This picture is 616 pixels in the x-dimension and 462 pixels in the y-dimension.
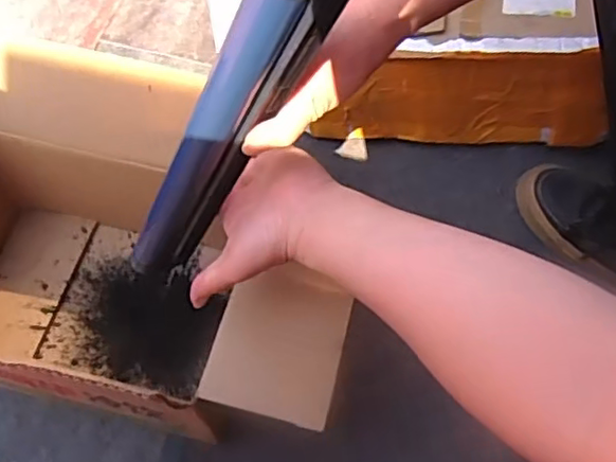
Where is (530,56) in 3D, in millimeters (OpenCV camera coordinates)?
(222, -174, 615)

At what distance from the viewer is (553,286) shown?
327 millimetres

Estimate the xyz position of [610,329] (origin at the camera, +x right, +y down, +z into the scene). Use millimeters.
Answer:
(137, 43, 289)

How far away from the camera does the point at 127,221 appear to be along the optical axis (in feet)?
2.414

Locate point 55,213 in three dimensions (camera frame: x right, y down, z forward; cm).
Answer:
(-28.9, -2.3, 75.3)

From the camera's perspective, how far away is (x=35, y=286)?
710mm

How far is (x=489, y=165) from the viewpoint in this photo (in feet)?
2.511

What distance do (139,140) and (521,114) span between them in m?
0.415

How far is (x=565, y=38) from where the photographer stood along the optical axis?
0.616 meters

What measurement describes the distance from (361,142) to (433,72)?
16.7 cm

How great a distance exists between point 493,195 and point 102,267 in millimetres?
451

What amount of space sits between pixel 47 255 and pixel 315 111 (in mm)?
443

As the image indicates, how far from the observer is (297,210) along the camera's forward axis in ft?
1.424

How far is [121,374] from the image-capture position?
2.175 ft

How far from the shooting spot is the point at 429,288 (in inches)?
13.33

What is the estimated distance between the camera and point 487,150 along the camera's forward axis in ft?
2.542
